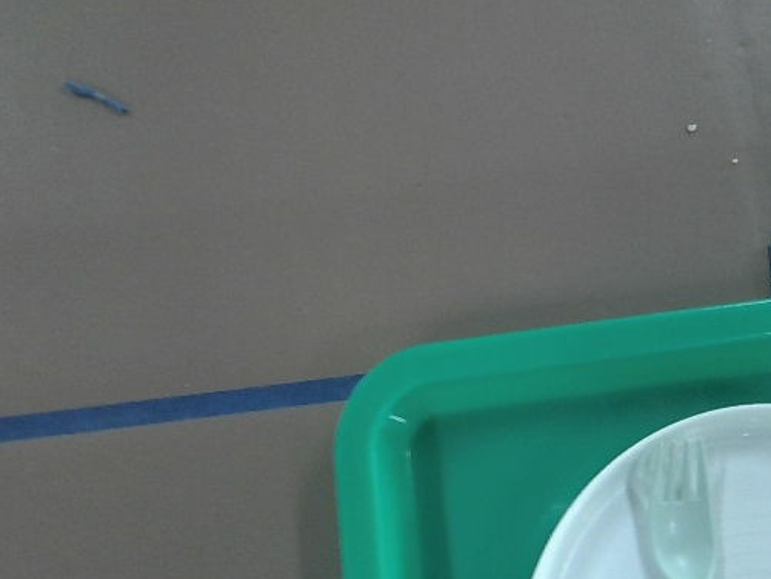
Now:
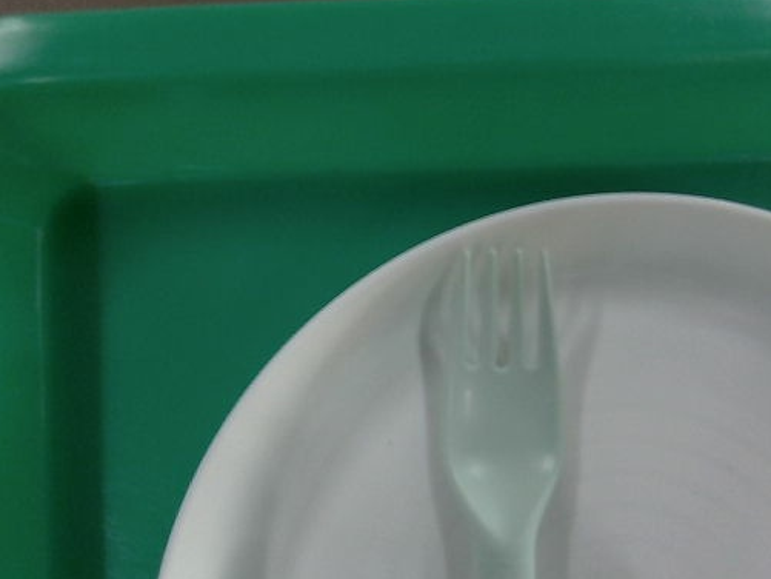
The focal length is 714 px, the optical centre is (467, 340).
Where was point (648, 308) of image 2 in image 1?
[748, 460]
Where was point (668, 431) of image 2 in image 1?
[768, 528]
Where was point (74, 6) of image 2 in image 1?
[402, 312]
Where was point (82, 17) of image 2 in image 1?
[456, 343]
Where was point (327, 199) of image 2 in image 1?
[559, 411]
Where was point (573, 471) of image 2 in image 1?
[719, 556]
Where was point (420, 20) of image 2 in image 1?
[626, 330]
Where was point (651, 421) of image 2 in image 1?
[758, 523]
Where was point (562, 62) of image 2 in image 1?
[698, 344]
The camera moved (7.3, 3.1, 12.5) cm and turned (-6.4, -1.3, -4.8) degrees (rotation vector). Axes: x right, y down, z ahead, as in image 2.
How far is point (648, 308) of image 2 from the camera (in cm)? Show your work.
In image 1: (748, 460)
Lens distortion: small
With the camera's turn undone = (748, 460) rotated by (6.4, 1.3, 4.8) degrees = (755, 404)
Parallax in x = 755 - 648 = 107 px
Pixels from centre = 755 - 467 = 288 px
Depth = (focal length · move right - pixels from centre · move ahead) / parallax = (714 · 7.3 - 288 · 12.5) / 107 = (5212.2 - 3600) / 107 = 1612.2 / 107 = 15.1 cm
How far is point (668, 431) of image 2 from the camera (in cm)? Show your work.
In image 1: (768, 528)
Lens distortion: small
With the camera's turn undone = (768, 528) rotated by (6.4, 1.3, 4.8) degrees = (766, 471)
Parallax in x = 766 - 668 = 98 px
Pixels from centre = 766 - 467 = 299 px
Depth = (focal length · move right - pixels from centre · move ahead) / parallax = (714 · 7.3 - 299 · 12.5) / 98 = (5212.2 - 3737.5) / 98 = 1474.7 / 98 = 15.0 cm
